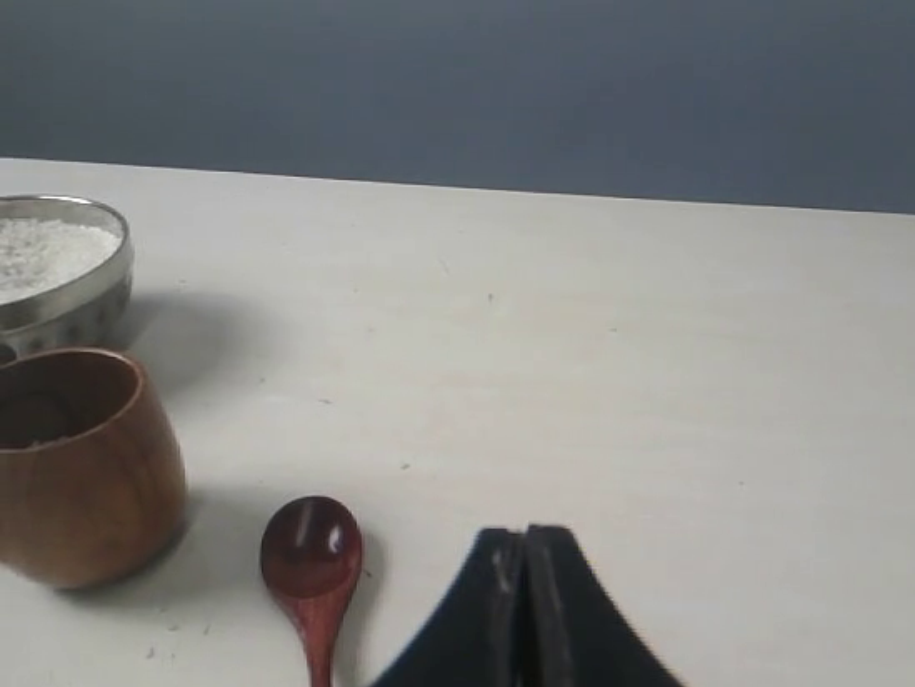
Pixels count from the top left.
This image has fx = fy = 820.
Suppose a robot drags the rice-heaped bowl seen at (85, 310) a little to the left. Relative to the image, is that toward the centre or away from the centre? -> Away from the centre.
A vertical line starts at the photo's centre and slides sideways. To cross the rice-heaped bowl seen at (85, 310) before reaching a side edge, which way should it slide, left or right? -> Left.
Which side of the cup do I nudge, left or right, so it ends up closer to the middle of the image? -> Left.
